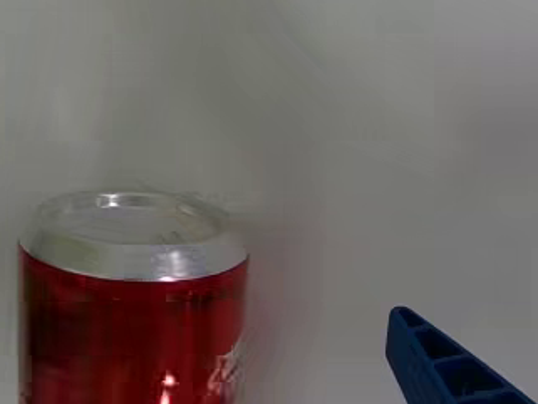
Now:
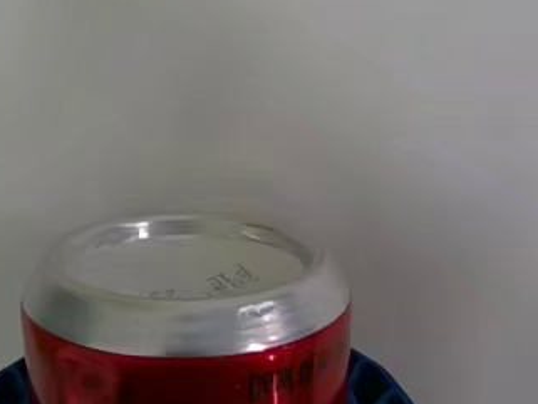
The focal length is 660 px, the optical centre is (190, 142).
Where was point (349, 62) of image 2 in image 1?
[227, 34]
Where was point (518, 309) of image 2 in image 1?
[387, 220]
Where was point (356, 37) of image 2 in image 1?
[230, 12]
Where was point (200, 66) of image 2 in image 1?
[110, 50]
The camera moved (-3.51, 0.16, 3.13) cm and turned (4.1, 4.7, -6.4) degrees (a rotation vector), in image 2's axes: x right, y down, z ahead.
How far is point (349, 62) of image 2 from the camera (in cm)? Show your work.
Match in image 1: (227, 34)
Lens distortion: small
With the camera's turn undone = (227, 34) rotated by (-4.1, -4.7, 6.4) degrees = (182, 84)
Parallax in x = 182 - 349 = -167 px
Pixels from centre = 182 - 190 = -8 px
Depth = (focal length × move right - pixels from centre × move ahead) / parallax = (660 × (-3.51) - (-8) × 3.13) / (-167) = (-2316.6 - (-25.04)) / (-167) = -2291.56 / (-167) = 13.7 cm
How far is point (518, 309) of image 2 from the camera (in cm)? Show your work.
Match in image 1: (387, 220)
Lens distortion: small
With the camera's turn undone = (387, 220) rotated by (-4.1, -4.7, 6.4) degrees = (319, 285)
Parallax in x = 319 - 518 = -199 px
Pixels from centre = 319 - 190 = 129 px
Depth = (focal length × move right - pixels from centre × move ahead) / parallax = (660 × (-3.51) - 129 × 3.13) / (-199) = (-2316.6 - 403.77) / (-199) = -2720.37 / (-199) = 13.7 cm
